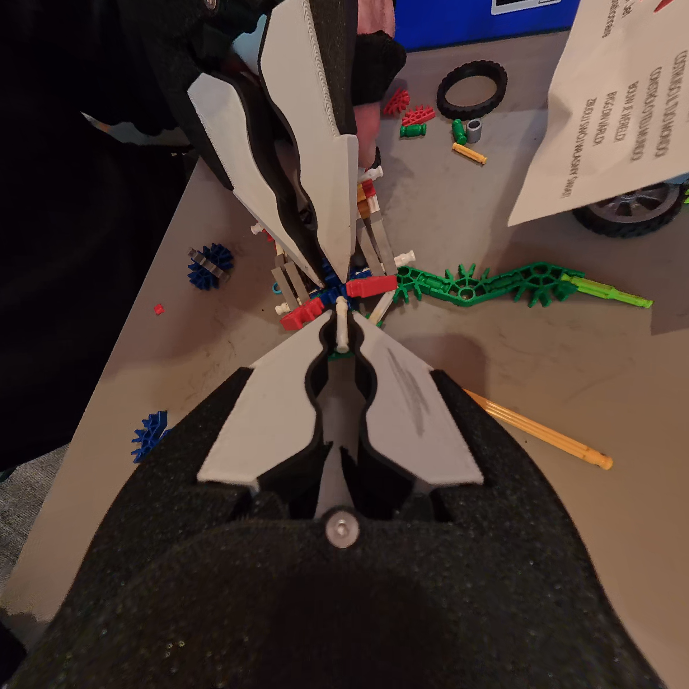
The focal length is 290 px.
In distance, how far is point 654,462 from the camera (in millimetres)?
126

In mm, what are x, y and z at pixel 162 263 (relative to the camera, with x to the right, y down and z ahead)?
(-162, -72, 257)

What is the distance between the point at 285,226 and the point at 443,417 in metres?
0.117

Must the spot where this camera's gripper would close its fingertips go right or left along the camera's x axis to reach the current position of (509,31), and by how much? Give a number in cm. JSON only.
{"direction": "right", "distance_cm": 11.6}

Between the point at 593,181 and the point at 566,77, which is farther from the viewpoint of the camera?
the point at 566,77

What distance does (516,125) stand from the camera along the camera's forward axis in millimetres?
192

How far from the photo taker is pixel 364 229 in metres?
0.156

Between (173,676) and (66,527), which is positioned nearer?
(173,676)

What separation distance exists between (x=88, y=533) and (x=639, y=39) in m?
0.358

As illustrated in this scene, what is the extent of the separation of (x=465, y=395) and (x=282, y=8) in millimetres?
147

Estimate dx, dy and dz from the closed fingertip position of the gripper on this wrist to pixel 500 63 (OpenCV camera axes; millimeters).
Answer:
(112, -189, 57)

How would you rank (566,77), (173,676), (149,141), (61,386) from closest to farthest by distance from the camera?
(173,676), (566,77), (61,386), (149,141)

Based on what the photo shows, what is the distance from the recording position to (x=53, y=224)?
23.2 cm

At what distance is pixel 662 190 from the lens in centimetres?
14.8

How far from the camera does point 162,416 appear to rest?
0.203 meters

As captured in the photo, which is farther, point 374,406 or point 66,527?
point 66,527

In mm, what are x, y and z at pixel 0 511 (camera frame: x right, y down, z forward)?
(-1424, 694, 1198)

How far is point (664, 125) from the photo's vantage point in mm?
66

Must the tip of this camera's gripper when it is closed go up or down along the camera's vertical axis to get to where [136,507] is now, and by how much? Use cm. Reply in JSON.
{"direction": "down", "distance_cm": 4.8}

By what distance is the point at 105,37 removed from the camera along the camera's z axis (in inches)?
9.57

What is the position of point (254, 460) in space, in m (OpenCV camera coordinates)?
(-0.021, 0.027, 0.067)

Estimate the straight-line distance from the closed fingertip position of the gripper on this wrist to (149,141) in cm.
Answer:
50.7

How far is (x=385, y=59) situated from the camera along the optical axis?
12.5cm

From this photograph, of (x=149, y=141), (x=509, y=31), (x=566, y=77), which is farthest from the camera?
(x=149, y=141)

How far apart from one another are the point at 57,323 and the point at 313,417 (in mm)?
281

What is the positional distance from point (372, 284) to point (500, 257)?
3.39 inches

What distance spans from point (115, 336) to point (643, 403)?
1.244ft
